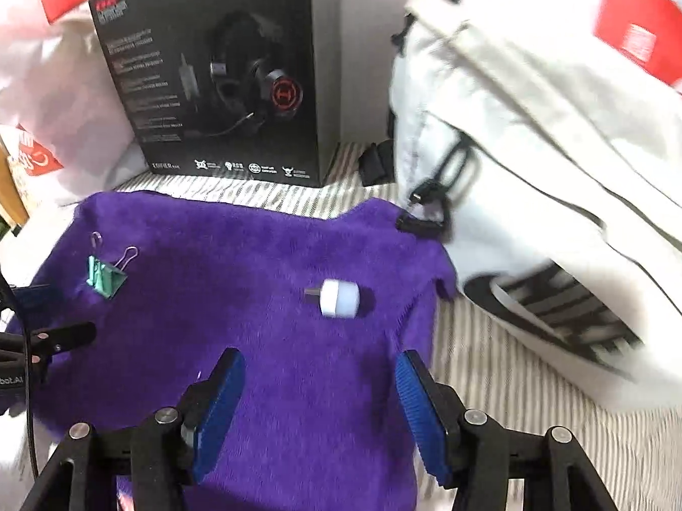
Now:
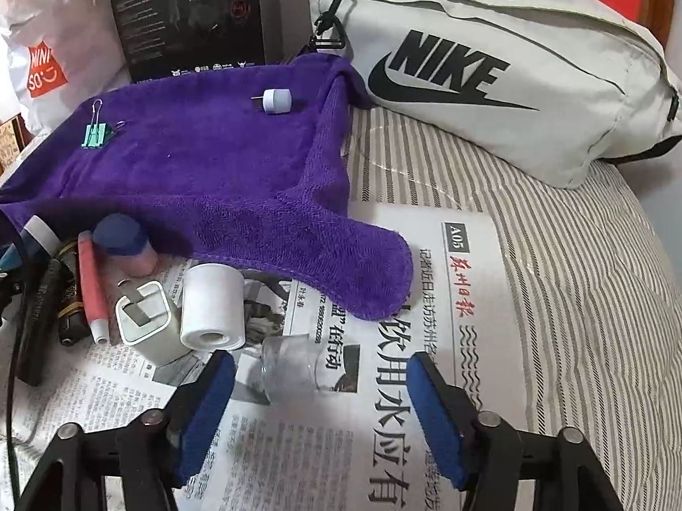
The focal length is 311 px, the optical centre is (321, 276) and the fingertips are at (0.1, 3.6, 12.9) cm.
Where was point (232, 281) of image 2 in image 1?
out of view
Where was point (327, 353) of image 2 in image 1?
out of view
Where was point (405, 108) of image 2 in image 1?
[500, 322]
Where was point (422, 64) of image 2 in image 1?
[542, 301]
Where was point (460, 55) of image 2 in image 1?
[592, 310]
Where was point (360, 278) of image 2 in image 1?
out of view
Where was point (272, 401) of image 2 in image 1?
out of view
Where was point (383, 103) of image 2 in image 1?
[475, 305]
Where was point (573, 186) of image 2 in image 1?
[627, 413]
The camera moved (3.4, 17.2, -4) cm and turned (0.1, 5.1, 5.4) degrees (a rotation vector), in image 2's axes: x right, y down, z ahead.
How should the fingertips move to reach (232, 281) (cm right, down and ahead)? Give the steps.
Same point in image 1: out of view, so can't triangulate
Depth ≈ 13.1 cm
Right of the camera = (x - centre x) × depth / focal length = (232 - 321) × 13.1 / 311 = -3.7 cm
Down from the camera = (y - centre y) × depth / focal length = (281 - 276) × 13.1 / 311 = 0.2 cm
Offset = (right, down, depth) - fingertips = (-3.7, 0.2, 13.1) - (0.1, 3.6, 12.9) = (-3.8, -3.4, 0.2) cm
If I closed now, would that point be between the fingertips? no
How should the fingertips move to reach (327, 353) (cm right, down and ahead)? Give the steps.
Same point in image 1: out of view, so can't triangulate
Depth ≈ 13.5 cm
Right of the camera = (x - centre x) × depth / focal length = (327 - 321) × 13.5 / 311 = 0.3 cm
Down from the camera = (y - centre y) × depth / focal length = (353 - 276) × 13.5 / 311 = 3.3 cm
Offset = (right, down, depth) - fingertips = (0.3, 3.3, 13.5) - (0.1, 3.6, 12.9) = (0.2, -0.3, 0.6) cm
If I closed now, would that point be between the fingertips? maybe
